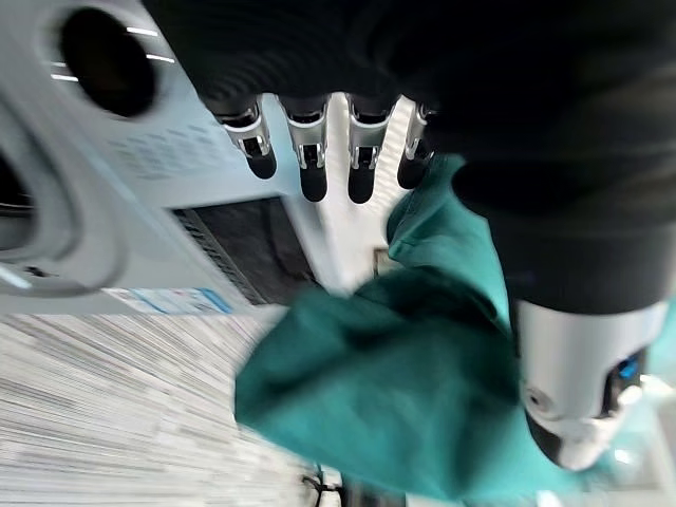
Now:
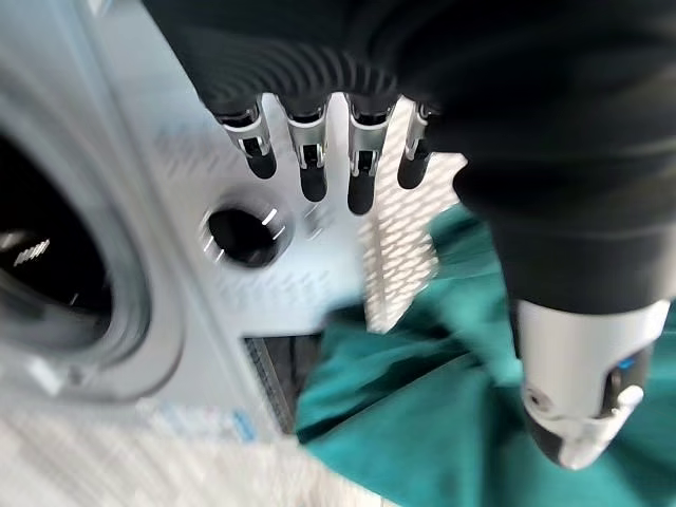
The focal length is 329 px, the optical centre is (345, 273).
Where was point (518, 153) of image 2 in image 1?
on the gripper
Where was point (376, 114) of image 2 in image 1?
on the gripper
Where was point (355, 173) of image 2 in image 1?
on the gripper
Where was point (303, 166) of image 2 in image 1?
on the gripper
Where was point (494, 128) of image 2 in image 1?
on the gripper
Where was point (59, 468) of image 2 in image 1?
[87, 339]
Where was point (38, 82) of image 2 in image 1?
out of view
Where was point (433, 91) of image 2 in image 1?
on the gripper
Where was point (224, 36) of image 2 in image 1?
on the gripper
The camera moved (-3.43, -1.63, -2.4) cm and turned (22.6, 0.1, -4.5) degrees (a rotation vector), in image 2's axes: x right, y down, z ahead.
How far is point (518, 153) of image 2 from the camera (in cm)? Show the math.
Match in image 1: it moves with the camera, so can't triangulate
Depth by eye ~ 6.0 cm
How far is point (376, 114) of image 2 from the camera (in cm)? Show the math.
Match in image 1: it moves with the camera, so can't triangulate
Depth by eye ~ 11.0 cm
